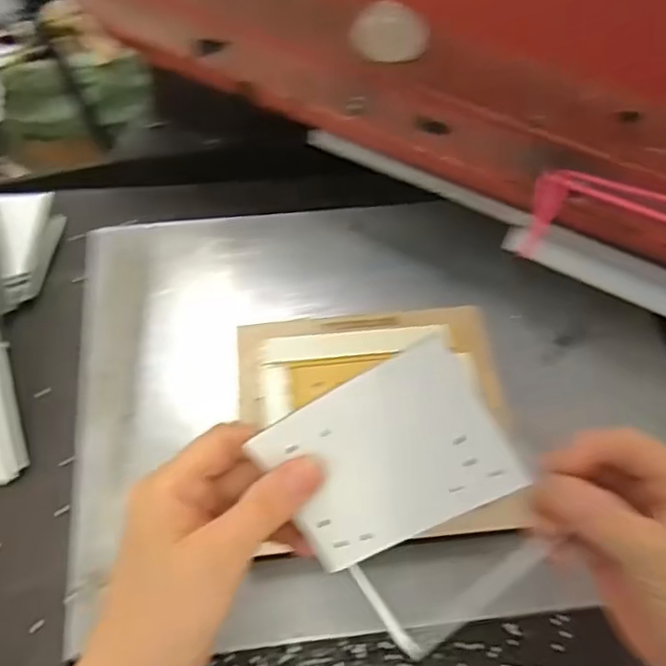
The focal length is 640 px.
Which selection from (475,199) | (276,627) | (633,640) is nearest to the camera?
(633,640)

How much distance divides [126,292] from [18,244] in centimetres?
10.5

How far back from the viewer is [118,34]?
1.610 feet

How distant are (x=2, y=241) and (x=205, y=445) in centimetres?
31.3

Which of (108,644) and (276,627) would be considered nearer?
(108,644)

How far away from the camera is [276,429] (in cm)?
28.8

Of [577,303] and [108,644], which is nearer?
[108,644]

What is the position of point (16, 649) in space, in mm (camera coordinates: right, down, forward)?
(-193, 193, 386)

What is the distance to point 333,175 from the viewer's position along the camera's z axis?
0.621 m

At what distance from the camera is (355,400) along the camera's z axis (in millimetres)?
278

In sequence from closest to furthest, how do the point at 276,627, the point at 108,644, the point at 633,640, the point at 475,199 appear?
the point at 108,644 < the point at 633,640 < the point at 276,627 < the point at 475,199

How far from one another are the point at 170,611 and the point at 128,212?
39.7 cm

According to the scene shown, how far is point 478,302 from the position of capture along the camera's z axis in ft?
1.631

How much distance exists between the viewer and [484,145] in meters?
0.440

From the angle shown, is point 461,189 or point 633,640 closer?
point 633,640

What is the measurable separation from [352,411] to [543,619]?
23.0 centimetres

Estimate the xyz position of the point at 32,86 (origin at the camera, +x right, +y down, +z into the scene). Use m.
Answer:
(-0.463, -0.380, 0.980)

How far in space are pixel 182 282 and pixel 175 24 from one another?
19.8 cm

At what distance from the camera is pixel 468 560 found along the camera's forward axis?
345mm

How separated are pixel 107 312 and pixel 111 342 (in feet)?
0.085

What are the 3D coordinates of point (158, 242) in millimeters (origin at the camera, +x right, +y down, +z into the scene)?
(-137, -71, 501)

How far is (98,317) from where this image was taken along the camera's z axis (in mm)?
468

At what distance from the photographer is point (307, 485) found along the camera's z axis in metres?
0.287
